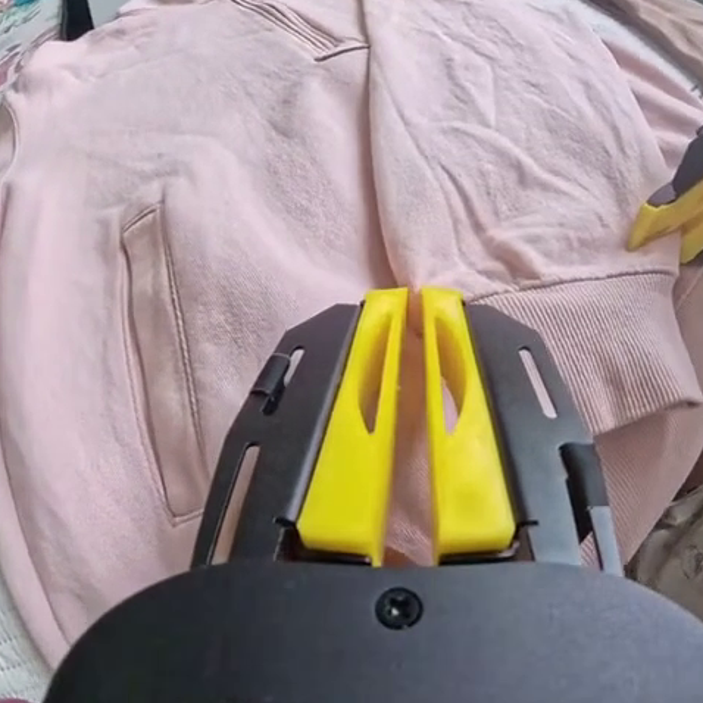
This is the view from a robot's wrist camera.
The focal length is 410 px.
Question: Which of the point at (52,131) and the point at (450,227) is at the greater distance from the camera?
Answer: the point at (52,131)

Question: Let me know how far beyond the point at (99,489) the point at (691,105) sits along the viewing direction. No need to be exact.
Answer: approx. 15 cm

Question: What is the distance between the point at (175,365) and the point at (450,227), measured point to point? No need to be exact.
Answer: approx. 21 cm

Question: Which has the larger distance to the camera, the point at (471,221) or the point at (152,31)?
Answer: the point at (152,31)

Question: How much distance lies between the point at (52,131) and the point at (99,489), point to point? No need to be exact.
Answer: approx. 40 cm

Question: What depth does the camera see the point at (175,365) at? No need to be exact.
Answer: approx. 25 cm

